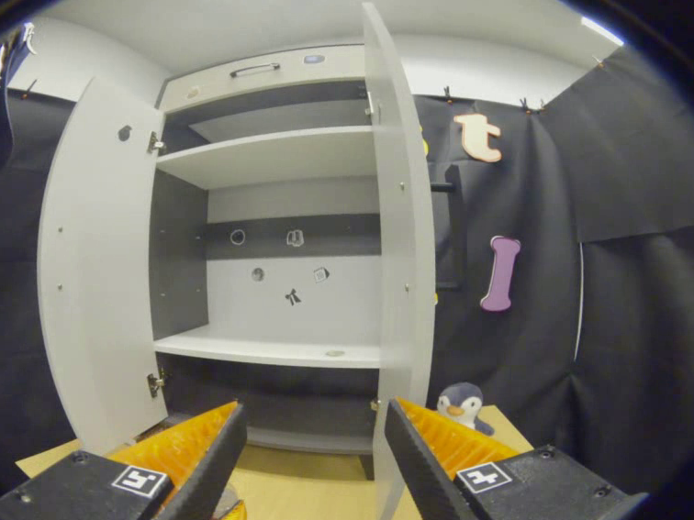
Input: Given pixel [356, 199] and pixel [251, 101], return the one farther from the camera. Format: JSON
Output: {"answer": "pixel [356, 199]"}
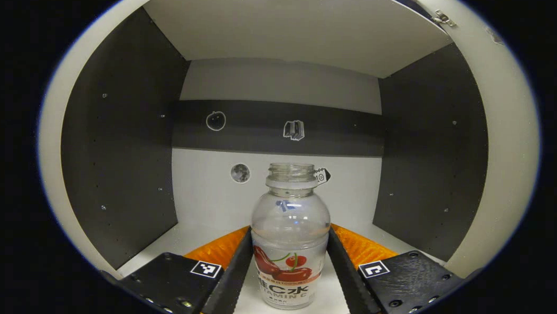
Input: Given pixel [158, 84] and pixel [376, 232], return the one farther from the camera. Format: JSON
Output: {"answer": "pixel [376, 232]"}
